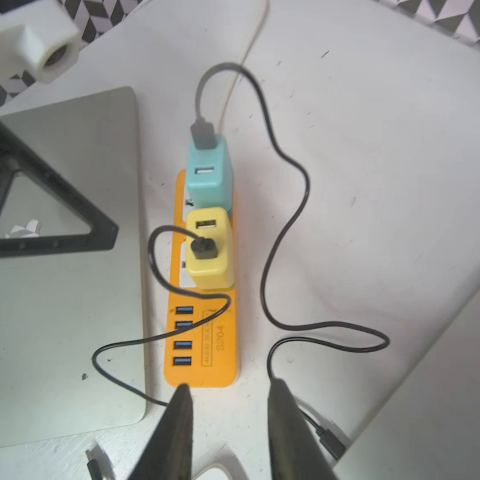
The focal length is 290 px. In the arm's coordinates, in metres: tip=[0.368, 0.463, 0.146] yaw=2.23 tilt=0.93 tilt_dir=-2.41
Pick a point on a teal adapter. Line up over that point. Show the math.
Teal adapter: pixel (210, 173)
Going straight down, the gripper lands at: (216, 391)
Gap right in the image ≈ -0.001 m
Gap up in the image ≈ 0.117 m
Image right, in the arm's axes = (cos(yaw), sin(yaw)) = (cos(2.23), sin(2.23)) = (-0.612, 0.790)
Image up, in the arm's axes = (-sin(yaw), cos(yaw)) = (-0.790, -0.612)
Move = gap right × image right + gap up × image up = -0.001 × (-0.612, 0.790) + 0.117 × (-0.790, -0.612) = (-0.092, -0.072) m
Target = tip + move = (0.368, 0.463) + (-0.092, -0.072) = (0.276, 0.391) m
Distance to move = √((-0.092)² + (-0.072)²) = 0.117 m
Lined up to begin with (within 0.02 m)? 0.117 ≥ 0.02, so no
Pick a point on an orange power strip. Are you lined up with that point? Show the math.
Orange power strip: pixel (201, 353)
Going straight down, the gripper lands at: (216, 391)
Gap right in the image ≈ -0.010 m
Gap up in the image ≈ 0.020 m
Image right, in the arm's axes = (cos(yaw), sin(yaw)) = (cos(2.23), sin(2.23)) = (-0.612, 0.790)
Image up, in the arm's axes = (-sin(yaw), cos(yaw)) = (-0.790, -0.612)
Move = gap right × image right + gap up × image up = -0.010 × (-0.612, 0.790) + 0.020 × (-0.790, -0.612) = (-0.010, -0.020) m
Target = tip + move = (0.368, 0.463) + (-0.010, -0.020) = (0.358, 0.443) m
Distance to move = √((-0.010)² + (-0.020)²) = 0.022 m
Lined up (within 0.02 m)? 0.022 ≥ 0.02, so no
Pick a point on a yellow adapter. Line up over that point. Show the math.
Yellow adapter: pixel (207, 222)
Going straight down, the gripper lands at: (216, 391)
Gap right in the image ≈ -0.003 m
Gap up in the image ≈ 0.089 m
Image right, in the arm's axes = (cos(yaw), sin(yaw)) = (cos(2.23), sin(2.23)) = (-0.612, 0.790)
Image up, in the arm's axes = (-sin(yaw), cos(yaw)) = (-0.790, -0.612)
Move = gap right × image right + gap up × image up = -0.003 × (-0.612, 0.790) + 0.089 × (-0.790, -0.612) = (-0.068, -0.057) m
Target = tip + move = (0.368, 0.463) + (-0.068, -0.057) = (0.300, 0.406) m
Distance to move = √((-0.068)² + (-0.057)²) = 0.089 m
Lined up to begin with (within 0.02 m)? 0.089 ≥ 0.02, so no
